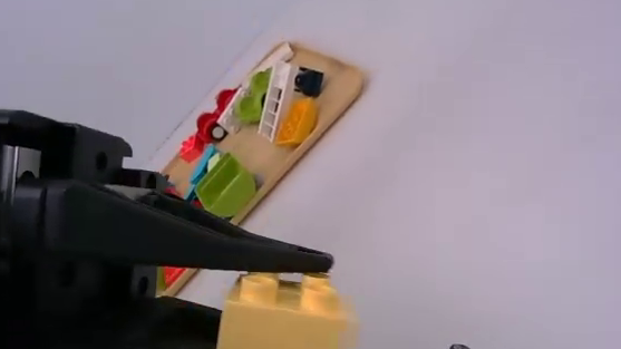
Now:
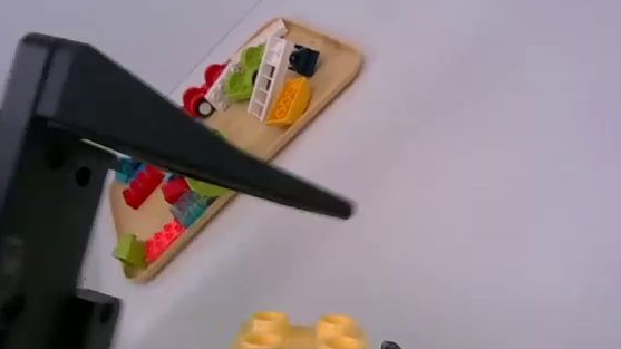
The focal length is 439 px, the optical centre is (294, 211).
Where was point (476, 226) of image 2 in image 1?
[477, 234]
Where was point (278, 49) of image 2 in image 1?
[283, 73]
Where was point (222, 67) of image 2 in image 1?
[233, 92]
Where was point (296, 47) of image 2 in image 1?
[301, 70]
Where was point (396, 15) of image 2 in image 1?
[395, 33]
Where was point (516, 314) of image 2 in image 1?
[518, 317]
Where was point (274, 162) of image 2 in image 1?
[285, 180]
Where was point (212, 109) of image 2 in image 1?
[224, 133]
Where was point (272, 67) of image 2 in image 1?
[279, 90]
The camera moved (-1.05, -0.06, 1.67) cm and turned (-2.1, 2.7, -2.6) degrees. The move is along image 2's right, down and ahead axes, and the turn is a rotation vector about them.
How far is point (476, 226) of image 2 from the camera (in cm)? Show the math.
Same point in image 1: (477, 234)
Lens distortion: small
With the camera's turn undone = (477, 234) rotated by (2.1, -2.7, 2.6) degrees = (452, 225)
Shift in x = 452 - 476 = -24 px
Pixels from centre = 452 - 294 = 158 px
Depth = (focal length * move right - pixels from centre * move ahead) / shift = (439 * (-1.05) - 158 * 1.67) / (-24) = (-460.95 - 263.86) / (-24) = -724.81 / (-24) = 30.2 cm
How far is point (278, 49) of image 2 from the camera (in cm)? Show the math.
Same point in image 1: (283, 73)
Lens distortion: small
With the camera's turn undone = (283, 73) rotated by (2.1, -2.7, 2.6) degrees = (269, 54)
Shift in x = 269 - 278 = -9 px, too small to triangulate
Depth by eye ~ 51.9 cm
